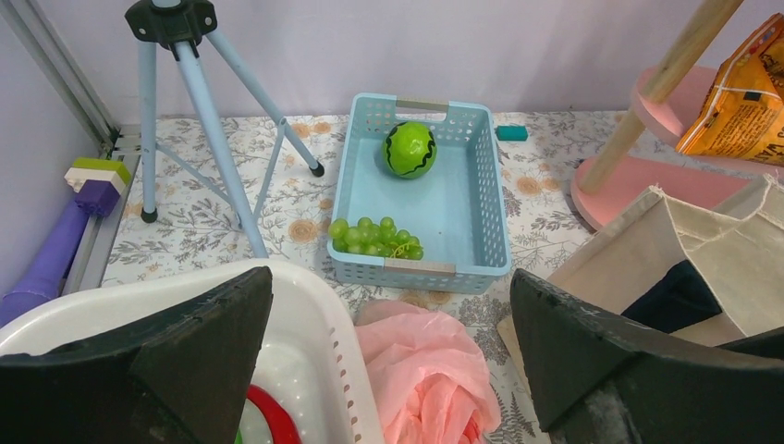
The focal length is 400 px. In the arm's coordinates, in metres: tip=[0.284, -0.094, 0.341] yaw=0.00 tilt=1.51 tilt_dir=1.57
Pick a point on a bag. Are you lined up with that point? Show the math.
Bag: at (667, 238)
Where the gripper would land if lowered vertically: (368, 396)
Error right in the image ≈ 0.203 m
Error up in the image ≈ 0.086 m
Image right, in the arm's axes = (cos(yaw), sin(yaw)) = (cos(0.00), sin(0.00)) = (1.000, 0.000)
Image up, in the arm's axes = (-sin(yaw), cos(yaw)) = (0.000, 1.000)
Move = error right * image right + error up * image up = 0.203 * (1.000, 0.000) + 0.086 * (0.000, 1.000) = (0.203, 0.086) m
Goal = tip + move = (0.284, -0.094) + (0.203, 0.086) = (0.487, -0.008) m
Length of the move = sqrt(0.203^2 + 0.086^2) = 0.220 m
Lined up (within 0.02 m)? 0.220 >= 0.02, so no
